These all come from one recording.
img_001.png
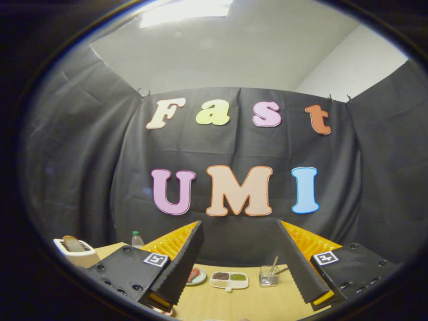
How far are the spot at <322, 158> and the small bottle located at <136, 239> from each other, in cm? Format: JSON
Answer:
{"answer_cm": 108.4}
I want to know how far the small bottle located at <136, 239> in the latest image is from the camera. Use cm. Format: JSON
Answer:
{"answer_cm": 49.3}
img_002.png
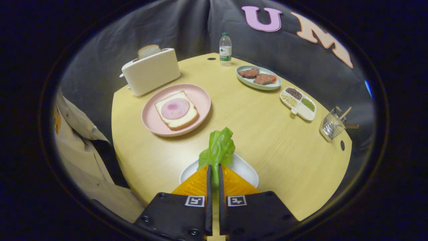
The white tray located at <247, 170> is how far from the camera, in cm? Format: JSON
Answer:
{"answer_cm": 20.6}
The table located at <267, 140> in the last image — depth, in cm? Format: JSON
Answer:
{"answer_cm": 26.3}
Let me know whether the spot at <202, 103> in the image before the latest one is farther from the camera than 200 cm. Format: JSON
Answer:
{"answer": false}
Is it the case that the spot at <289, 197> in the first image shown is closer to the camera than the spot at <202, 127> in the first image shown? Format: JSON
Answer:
{"answer": true}
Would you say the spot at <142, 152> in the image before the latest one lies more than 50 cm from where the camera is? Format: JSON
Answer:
{"answer": true}
